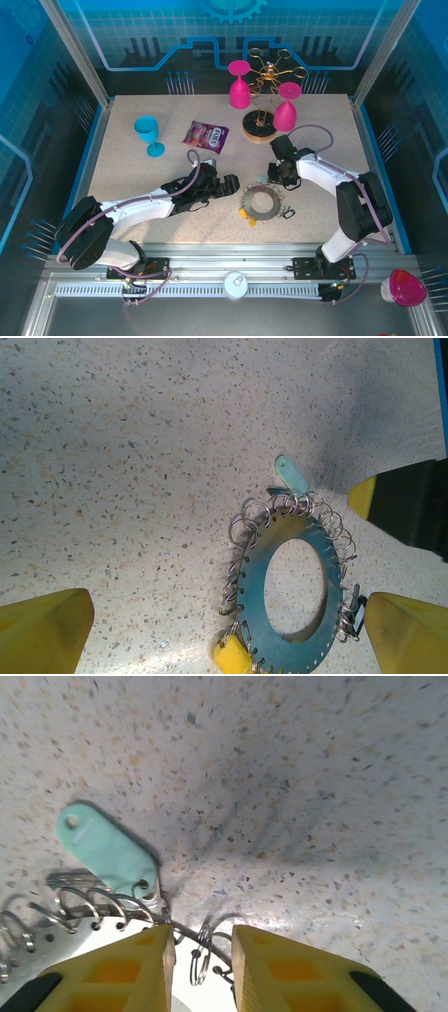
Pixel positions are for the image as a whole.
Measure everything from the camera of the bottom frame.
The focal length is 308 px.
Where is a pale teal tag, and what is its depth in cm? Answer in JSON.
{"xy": [106, 847], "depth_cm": 12.6}
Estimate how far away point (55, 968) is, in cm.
6.6
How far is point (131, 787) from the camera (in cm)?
12.2
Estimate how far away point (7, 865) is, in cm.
13.9
